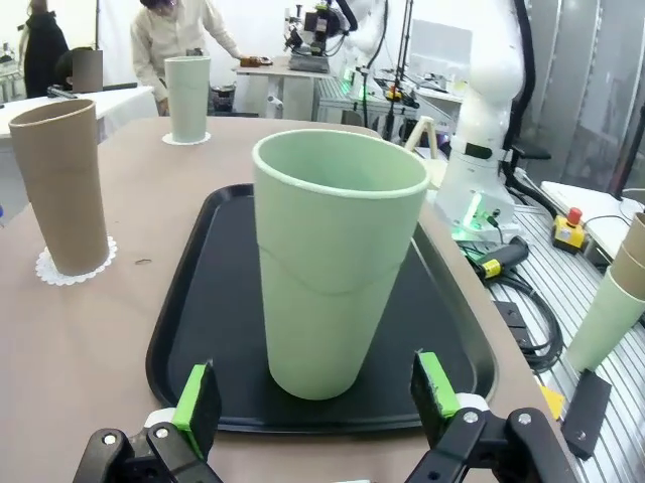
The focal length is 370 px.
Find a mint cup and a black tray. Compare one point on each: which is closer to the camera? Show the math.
Mint cup: pixel (341, 195), depth ≈ 13.4 cm
Black tray: pixel (212, 319), depth ≈ 26.6 cm
Comparison: 13.4 < 26.6
Closer to the camera: mint cup
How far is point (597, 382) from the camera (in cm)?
38.8
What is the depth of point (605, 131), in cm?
203.0
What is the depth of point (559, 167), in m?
2.54
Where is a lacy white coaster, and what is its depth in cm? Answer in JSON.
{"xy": [47, 274], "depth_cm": 28.5}
